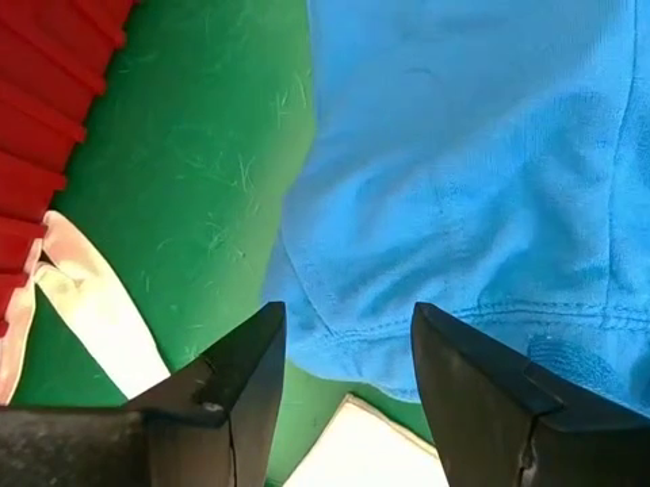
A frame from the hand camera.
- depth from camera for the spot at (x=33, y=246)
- approx. 10.0 inches
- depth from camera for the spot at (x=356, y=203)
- approx. 6.9 inches
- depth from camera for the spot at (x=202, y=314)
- approx. 9.6 inches
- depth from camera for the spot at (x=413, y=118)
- approx. 7.2 inches
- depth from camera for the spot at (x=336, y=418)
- approx. 8.6 inches
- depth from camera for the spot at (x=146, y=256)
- approx. 9.9 inches
